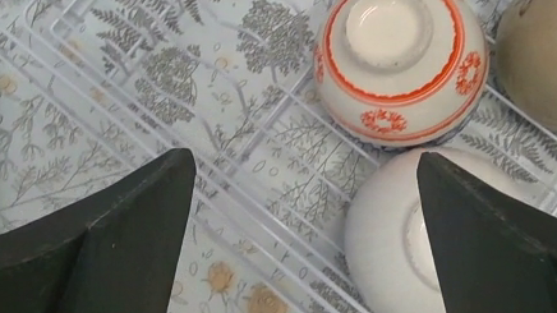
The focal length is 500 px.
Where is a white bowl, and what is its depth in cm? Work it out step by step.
Location: (400, 53)
Opposite edges: (314, 60), (487, 60)
Span in the image = 487 - 314 = 173 px
Real span: about 10.3 cm
Depth = focal length * real span / span in the image = 500 * 10.3 / 173 = 29.8 cm
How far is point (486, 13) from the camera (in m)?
0.38
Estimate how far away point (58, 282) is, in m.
0.07
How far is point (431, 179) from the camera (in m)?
0.14
